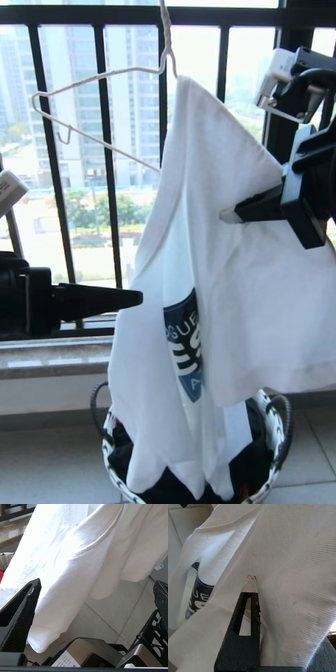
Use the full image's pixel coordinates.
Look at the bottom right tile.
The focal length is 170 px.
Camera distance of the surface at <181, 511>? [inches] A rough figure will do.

About 42 inches

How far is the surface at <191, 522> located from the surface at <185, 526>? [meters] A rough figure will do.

About 0.05 meters

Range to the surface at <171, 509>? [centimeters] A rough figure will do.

About 105 centimeters

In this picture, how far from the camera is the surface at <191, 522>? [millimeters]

About 1076 millimeters

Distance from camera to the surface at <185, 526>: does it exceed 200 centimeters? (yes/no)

No

